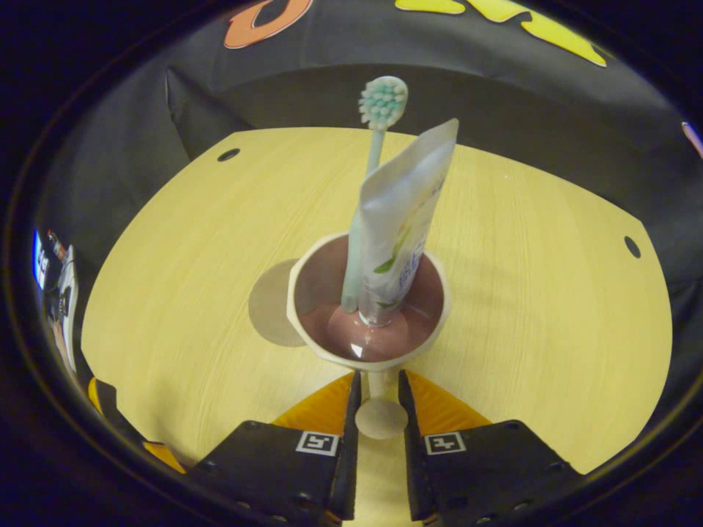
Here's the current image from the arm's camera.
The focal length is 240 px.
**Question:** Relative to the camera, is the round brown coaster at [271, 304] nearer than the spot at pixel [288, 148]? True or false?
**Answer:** true

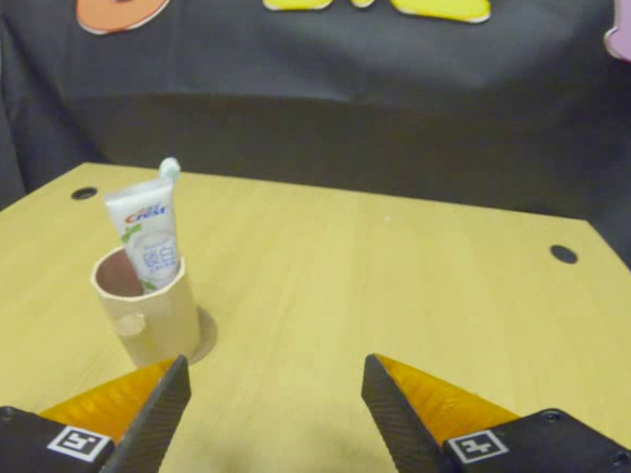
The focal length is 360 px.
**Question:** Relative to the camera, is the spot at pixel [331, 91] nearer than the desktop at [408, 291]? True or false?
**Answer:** false

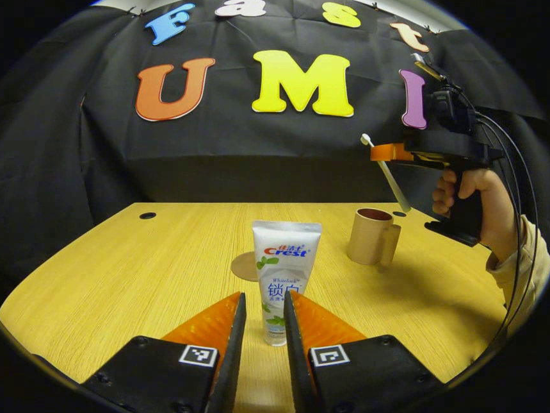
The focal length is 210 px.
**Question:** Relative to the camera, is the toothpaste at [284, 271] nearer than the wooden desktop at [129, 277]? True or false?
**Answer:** true

